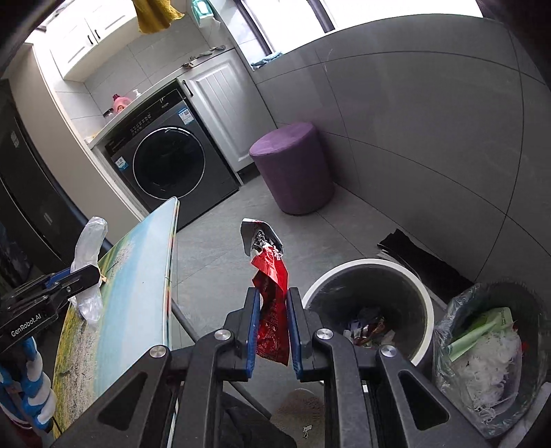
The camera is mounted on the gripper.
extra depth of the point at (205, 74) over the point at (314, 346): 86.9 cm
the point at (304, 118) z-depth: 87.9 cm
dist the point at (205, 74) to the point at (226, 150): 54.3 cm
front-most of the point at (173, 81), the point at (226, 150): the point at (173, 81)
